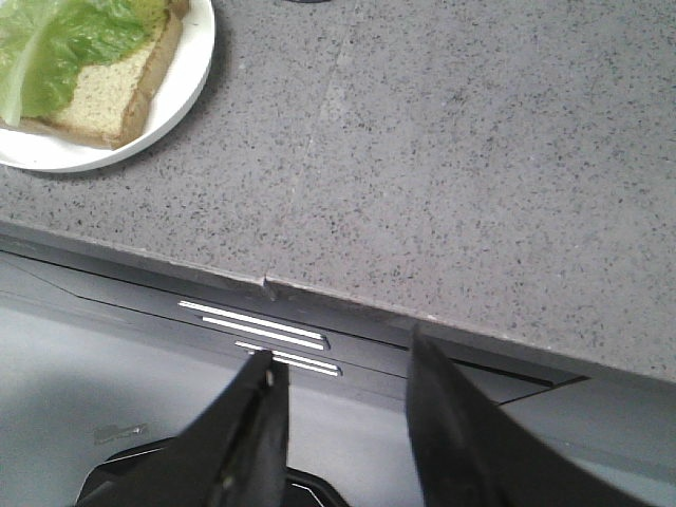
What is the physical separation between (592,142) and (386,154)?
12.3 cm

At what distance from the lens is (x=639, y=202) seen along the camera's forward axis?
29.8 cm

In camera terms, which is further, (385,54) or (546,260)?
(385,54)

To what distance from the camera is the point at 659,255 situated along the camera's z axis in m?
0.287

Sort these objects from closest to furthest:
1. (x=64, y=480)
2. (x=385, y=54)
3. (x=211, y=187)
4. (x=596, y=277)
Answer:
(x=596, y=277) < (x=211, y=187) < (x=385, y=54) < (x=64, y=480)

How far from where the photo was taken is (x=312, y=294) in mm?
297

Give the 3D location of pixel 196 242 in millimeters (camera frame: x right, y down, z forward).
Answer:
(-82, 1, 308)

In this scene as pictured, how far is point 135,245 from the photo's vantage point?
31.0 centimetres

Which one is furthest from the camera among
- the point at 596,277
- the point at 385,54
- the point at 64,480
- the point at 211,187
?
the point at 64,480

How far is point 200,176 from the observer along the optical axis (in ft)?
1.061

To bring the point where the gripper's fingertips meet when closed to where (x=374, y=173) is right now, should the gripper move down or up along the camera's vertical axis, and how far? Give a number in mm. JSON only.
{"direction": "up", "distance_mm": 73}

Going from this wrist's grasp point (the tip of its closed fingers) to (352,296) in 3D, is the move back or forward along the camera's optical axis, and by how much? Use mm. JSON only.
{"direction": "forward", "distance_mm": 174}

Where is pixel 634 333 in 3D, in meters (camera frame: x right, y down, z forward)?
(0.156, 0.048, 0.273)

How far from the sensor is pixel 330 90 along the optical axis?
1.115 ft

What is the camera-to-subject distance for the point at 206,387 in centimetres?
110.0

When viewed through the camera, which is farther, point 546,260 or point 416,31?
point 416,31

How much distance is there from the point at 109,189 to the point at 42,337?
1.005 metres

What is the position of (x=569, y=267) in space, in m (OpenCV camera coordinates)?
(0.129, 0.015, 0.288)

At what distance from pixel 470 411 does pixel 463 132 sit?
0.264 metres

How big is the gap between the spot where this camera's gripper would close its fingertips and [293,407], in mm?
1040

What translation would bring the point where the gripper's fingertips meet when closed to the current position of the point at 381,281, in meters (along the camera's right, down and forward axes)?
(0.023, -0.009, 0.176)

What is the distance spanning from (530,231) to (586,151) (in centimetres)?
6.4

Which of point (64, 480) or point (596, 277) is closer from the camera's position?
point (596, 277)

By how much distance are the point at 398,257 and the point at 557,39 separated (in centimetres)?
18.3

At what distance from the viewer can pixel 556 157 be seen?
0.312 m

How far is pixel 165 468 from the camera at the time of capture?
7.0 cm

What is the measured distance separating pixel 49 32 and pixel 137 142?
9.3 centimetres
